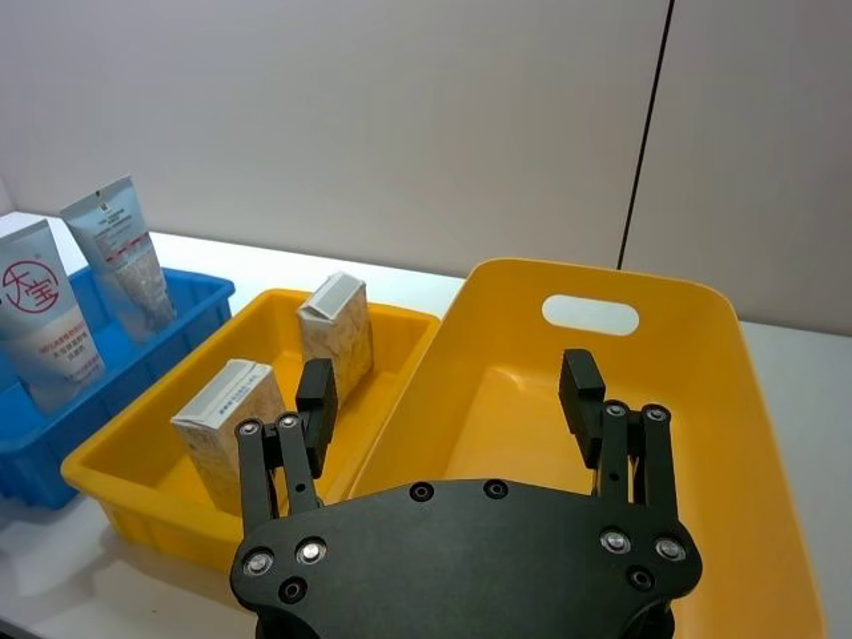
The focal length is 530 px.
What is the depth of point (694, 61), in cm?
47.0
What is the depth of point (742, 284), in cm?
56.1
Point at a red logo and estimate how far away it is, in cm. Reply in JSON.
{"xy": [31, 285], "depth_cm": 36.8}
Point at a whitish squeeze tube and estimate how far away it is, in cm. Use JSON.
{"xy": [108, 226], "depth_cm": 43.8}
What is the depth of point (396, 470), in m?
0.327
